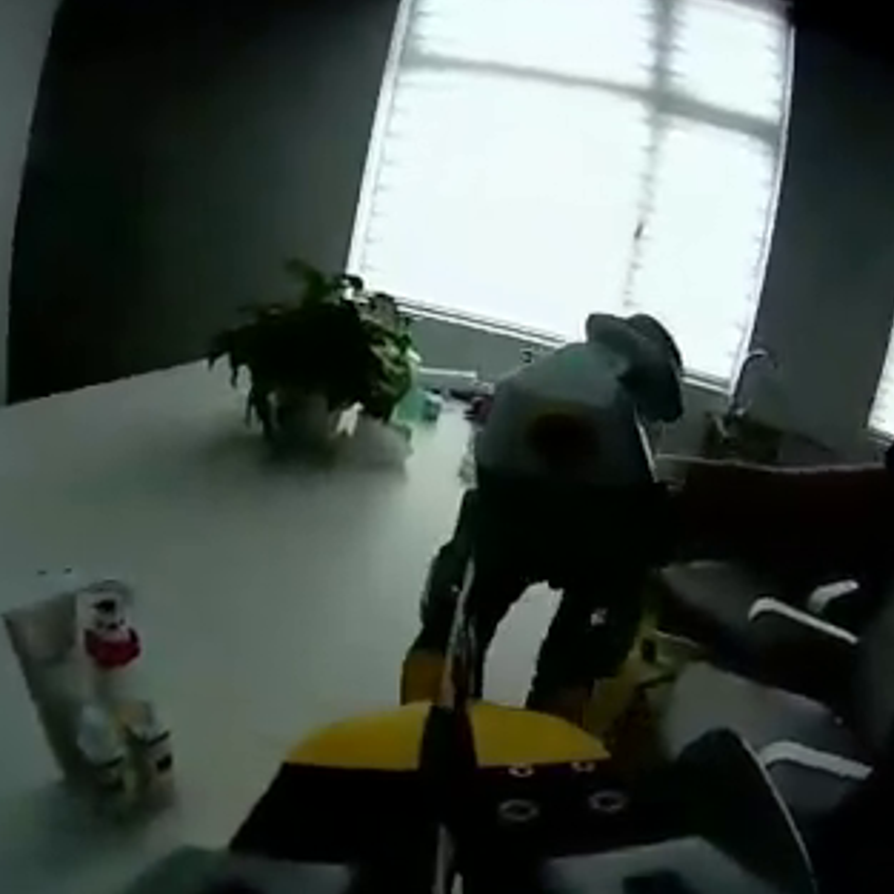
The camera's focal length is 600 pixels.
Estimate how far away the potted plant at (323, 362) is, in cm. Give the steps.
True span ≈ 31.9 cm
Edges: (265, 304), (380, 419)
Span in the image = √((380 - 265)² + (419 - 304)²) = 163 px
Depth = focal length · true span / span in the image = 600 · 31.9 / 163 = 117.4 cm
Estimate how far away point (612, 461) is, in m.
0.23
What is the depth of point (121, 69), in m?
2.71
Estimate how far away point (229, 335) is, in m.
1.11
